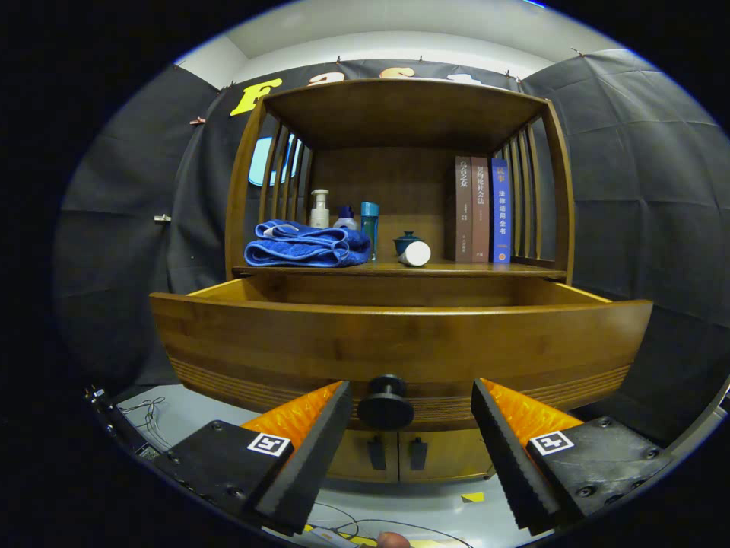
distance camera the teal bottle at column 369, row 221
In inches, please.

21.3 inches

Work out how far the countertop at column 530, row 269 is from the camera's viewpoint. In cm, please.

31.6 centimetres

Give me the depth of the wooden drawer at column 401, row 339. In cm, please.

15.9 centimetres

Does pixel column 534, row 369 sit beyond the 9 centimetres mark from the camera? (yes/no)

yes

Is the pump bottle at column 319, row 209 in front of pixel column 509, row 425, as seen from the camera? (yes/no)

no

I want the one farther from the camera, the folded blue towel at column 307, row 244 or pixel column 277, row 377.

the folded blue towel at column 307, row 244

